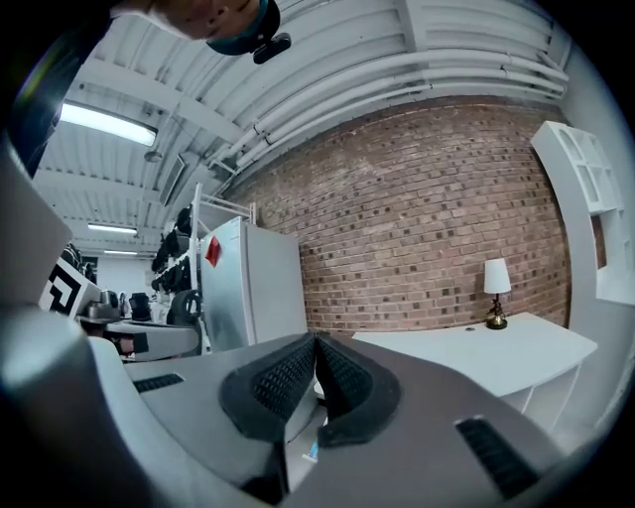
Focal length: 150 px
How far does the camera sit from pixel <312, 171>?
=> 50.5 inches
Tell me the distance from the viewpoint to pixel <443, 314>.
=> 29.7 inches
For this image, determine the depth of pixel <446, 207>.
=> 30.7 inches
